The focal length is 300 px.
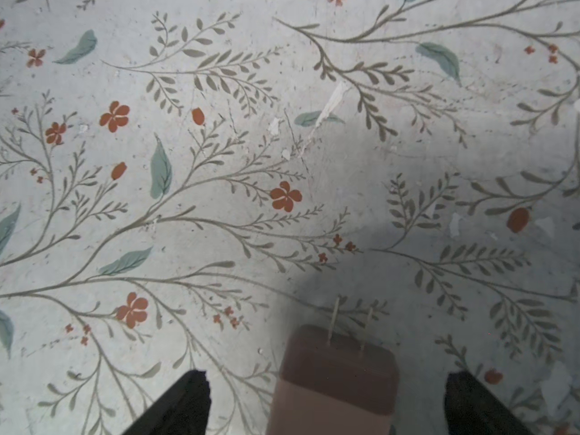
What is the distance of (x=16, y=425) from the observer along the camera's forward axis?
16.5 centimetres

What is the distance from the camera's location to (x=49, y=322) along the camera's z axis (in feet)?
0.56

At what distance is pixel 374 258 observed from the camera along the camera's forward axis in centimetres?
13.1

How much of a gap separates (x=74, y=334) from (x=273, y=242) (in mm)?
107

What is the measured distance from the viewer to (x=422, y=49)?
14.0cm

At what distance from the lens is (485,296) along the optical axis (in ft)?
0.38

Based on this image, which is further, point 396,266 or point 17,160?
point 17,160

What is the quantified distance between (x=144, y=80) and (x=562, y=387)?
23.9 centimetres

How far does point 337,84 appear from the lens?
0.489ft

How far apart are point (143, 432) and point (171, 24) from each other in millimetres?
184

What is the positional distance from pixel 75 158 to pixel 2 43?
0.10 meters

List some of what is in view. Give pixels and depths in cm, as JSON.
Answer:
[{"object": "pink plug", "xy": [332, 413], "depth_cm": 10.3}]

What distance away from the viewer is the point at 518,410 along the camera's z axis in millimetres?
106

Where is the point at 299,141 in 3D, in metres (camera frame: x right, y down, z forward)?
(0.006, -0.035, 0.150)

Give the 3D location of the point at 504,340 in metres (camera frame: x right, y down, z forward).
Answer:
(0.087, 0.047, 0.111)

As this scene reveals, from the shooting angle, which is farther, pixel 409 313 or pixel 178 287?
pixel 178 287

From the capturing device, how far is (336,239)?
137 millimetres

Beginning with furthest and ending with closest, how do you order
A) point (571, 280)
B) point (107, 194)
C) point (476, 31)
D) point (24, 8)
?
point (24, 8) > point (107, 194) > point (476, 31) > point (571, 280)
